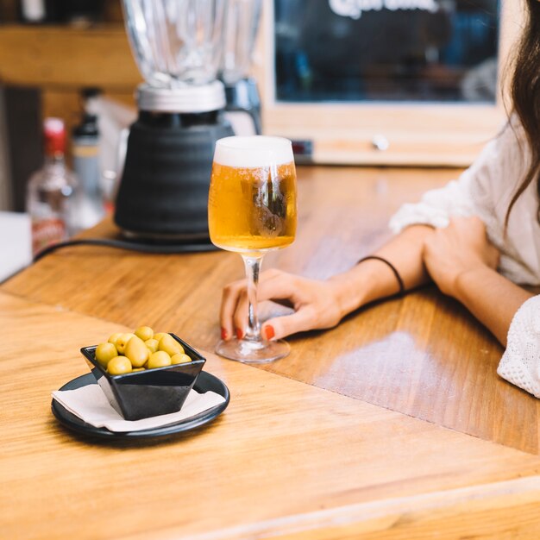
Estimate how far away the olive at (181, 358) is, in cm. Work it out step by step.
Edges: (171, 360), (191, 359)
Physical size: about 2.0 cm
Size in the image = sqrt((191 - 171)^2 + (360 - 359)^2) = 20 px
Focal length: about 830 px
Distance from the camera = focal length * physical size / size in the image = 830 * 2.0 / 20 = 83.0 cm
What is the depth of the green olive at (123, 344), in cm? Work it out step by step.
Edges: (132, 333), (118, 353)
Physical size: about 2.4 cm
Size in the image = sqrt((132 - 118)^2 + (353 - 333)^2) = 24 px
Distance from the camera = focal length * physical size / size in the image = 830 * 2.4 / 24 = 83.0 cm
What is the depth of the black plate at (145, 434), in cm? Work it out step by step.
Edges: (51, 407), (228, 403)
Physical size: about 17.2 cm
Size in the image = sqrt((228 - 51)^2 + (407 - 403)^2) = 177 px
Distance from the camera = focal length * physical size / size in the image = 830 * 17.2 / 177 = 80.7 cm
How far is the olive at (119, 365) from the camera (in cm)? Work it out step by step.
Edges: (106, 367), (132, 367)
Physical size: about 2.4 cm
Size in the image = 132 - 106 = 26 px
Distance from the camera = focal length * physical size / size in the image = 830 * 2.4 / 26 = 76.6 cm
